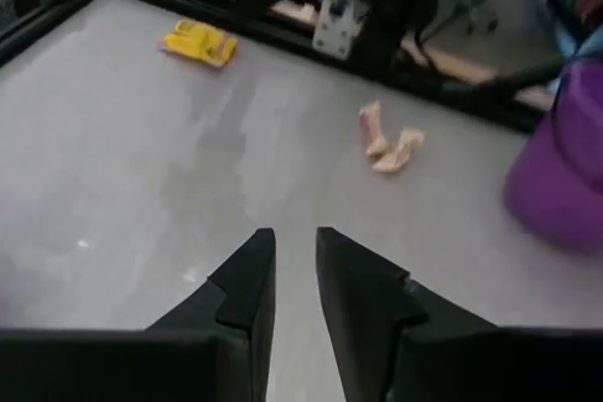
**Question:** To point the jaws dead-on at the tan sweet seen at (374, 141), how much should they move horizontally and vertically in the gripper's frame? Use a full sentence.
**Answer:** It's 111 mm to the right and 48 mm down in the gripper's frame.

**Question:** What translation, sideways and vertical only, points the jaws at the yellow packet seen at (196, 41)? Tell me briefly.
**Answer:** Shift 85 mm to the left and 51 mm up.

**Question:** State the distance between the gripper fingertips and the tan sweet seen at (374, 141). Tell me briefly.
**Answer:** Estimated at 339 mm.

